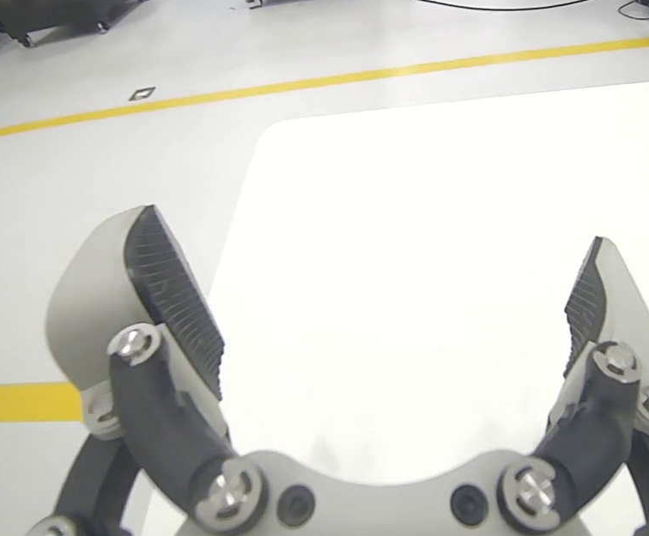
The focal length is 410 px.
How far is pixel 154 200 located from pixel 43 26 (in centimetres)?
267.5

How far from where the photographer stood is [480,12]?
2120 millimetres

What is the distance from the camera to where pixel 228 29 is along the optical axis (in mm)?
2667

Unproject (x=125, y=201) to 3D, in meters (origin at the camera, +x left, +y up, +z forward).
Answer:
(0.766, 0.260, 1.692)

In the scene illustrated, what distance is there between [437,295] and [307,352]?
95mm

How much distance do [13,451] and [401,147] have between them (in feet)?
4.227

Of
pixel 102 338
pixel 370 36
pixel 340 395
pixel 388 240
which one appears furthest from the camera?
pixel 370 36

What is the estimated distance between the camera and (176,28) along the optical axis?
290.7 centimetres

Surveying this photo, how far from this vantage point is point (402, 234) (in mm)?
321

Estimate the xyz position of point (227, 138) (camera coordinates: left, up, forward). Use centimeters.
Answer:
(41.9, 56.0, 181.4)

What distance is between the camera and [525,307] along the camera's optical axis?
0.850 feet

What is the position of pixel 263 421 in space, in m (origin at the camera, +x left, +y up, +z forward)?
(0.035, -0.091, 0.262)

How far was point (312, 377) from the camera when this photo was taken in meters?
0.270

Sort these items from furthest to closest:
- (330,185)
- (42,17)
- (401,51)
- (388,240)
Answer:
(42,17) > (401,51) > (330,185) > (388,240)

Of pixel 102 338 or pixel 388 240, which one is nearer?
pixel 102 338

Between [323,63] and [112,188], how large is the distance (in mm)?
1163

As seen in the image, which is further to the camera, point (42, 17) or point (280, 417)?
point (42, 17)

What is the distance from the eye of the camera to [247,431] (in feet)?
0.857

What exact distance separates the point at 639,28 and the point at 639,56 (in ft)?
0.993

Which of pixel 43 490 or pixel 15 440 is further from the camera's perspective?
pixel 15 440

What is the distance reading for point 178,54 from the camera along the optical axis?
2564 mm

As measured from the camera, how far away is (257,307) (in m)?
0.312

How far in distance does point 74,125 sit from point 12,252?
0.889 metres
